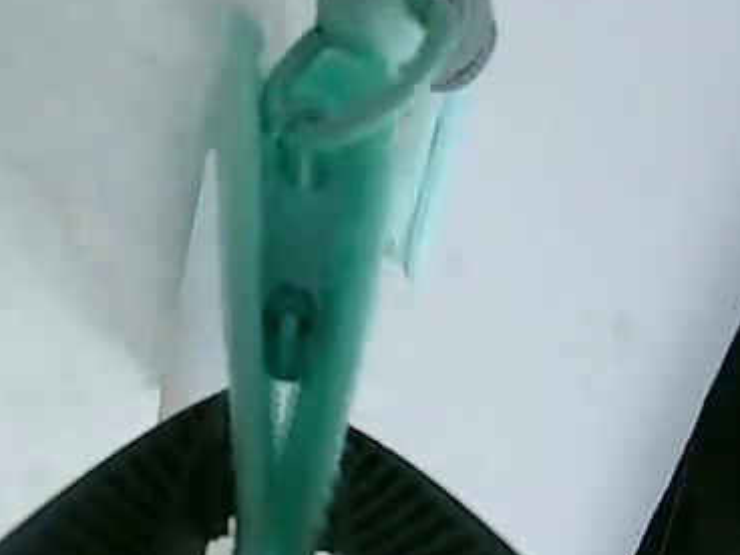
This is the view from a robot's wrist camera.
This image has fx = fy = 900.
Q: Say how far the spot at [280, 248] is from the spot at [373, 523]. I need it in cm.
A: approximately 4.2 centimeters
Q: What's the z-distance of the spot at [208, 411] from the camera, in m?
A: approximately 0.126 meters
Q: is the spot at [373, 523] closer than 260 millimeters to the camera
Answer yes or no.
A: yes
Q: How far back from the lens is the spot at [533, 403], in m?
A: approximately 0.447 meters
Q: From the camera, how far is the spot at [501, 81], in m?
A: approximately 0.367 meters
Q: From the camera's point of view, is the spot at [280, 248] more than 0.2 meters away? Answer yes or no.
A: no
